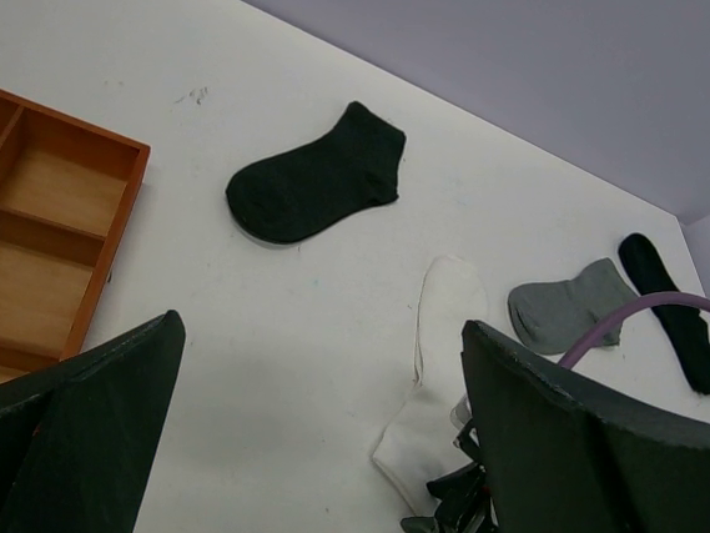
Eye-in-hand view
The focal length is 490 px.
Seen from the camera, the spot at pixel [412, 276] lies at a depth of 0.515 metres.
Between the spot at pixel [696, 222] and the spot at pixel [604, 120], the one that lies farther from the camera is the spot at pixel [696, 222].
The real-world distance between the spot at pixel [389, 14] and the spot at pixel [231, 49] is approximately 0.198 metres.
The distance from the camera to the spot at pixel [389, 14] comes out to 0.587 metres.
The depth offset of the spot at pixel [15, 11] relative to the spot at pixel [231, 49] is -0.111 metres.
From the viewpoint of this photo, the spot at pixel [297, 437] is 0.381 metres away.
